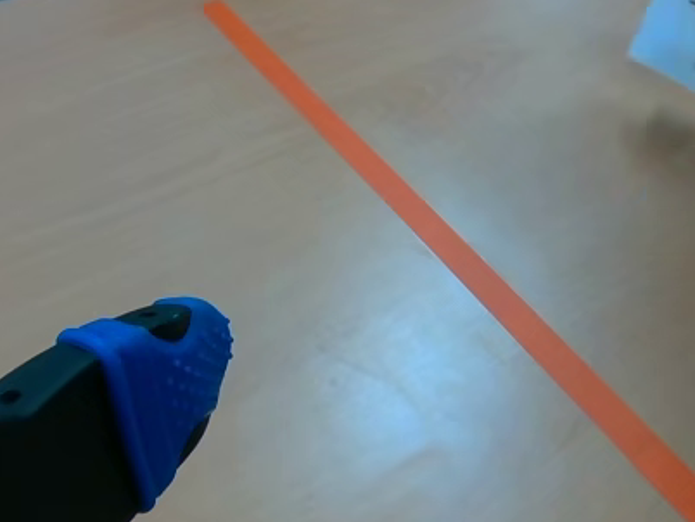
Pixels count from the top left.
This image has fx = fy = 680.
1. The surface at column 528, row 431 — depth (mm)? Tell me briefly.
About 312 mm from the camera.
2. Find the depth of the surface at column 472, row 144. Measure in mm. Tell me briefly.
Around 433 mm.
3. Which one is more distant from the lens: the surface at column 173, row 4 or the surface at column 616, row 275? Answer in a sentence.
The surface at column 173, row 4 is deeper.
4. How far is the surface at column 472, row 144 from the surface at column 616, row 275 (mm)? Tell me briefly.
Looks like 128 mm.
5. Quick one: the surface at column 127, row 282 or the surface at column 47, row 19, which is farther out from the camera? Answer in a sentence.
The more distant is the surface at column 47, row 19.
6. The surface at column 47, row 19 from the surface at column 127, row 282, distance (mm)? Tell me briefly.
Roughly 271 mm in a straight line.
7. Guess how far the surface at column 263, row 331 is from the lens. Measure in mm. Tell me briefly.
About 361 mm.
